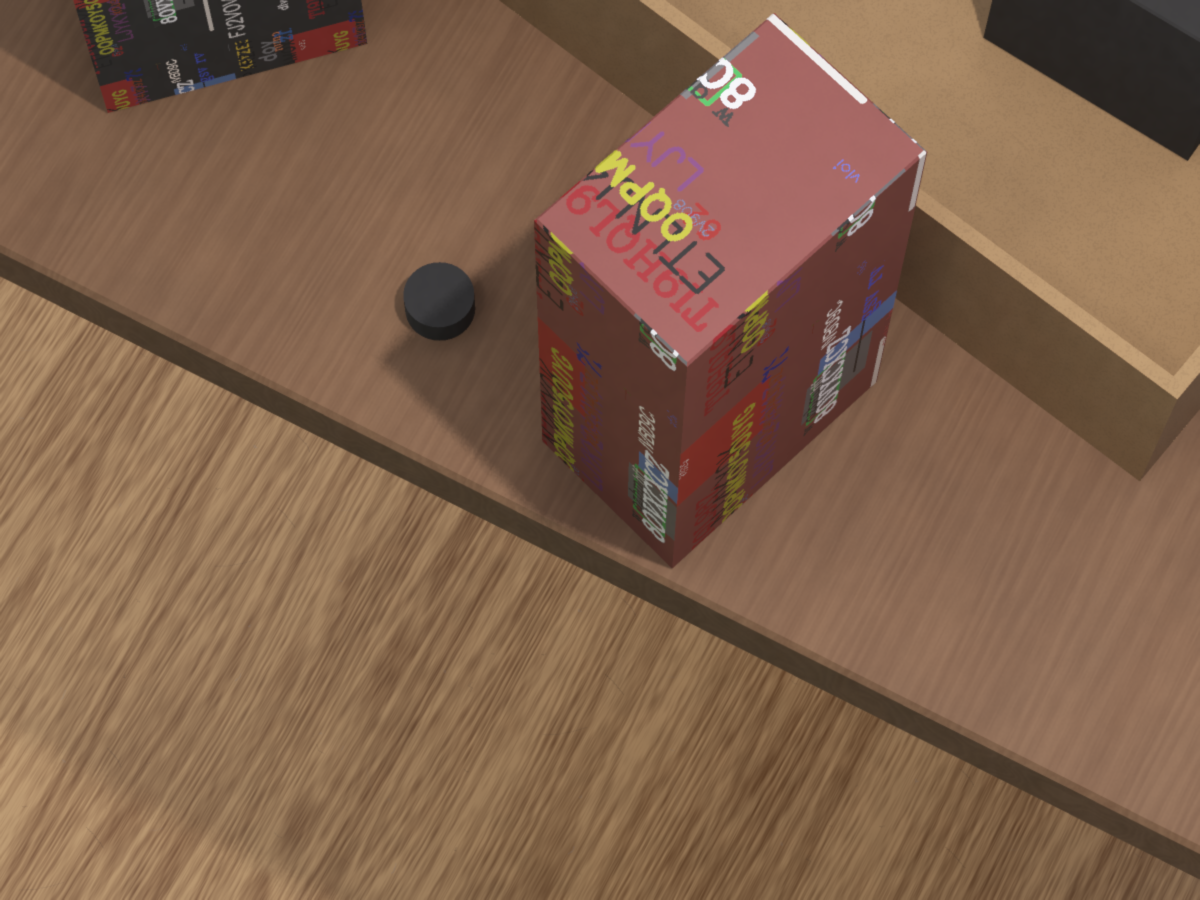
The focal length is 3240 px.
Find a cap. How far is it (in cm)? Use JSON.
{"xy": [439, 301], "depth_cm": 110.4}
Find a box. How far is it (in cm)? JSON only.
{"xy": [721, 286], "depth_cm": 92.5}
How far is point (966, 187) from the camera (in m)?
1.130
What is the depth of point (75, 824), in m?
1.833
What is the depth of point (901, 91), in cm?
114.4
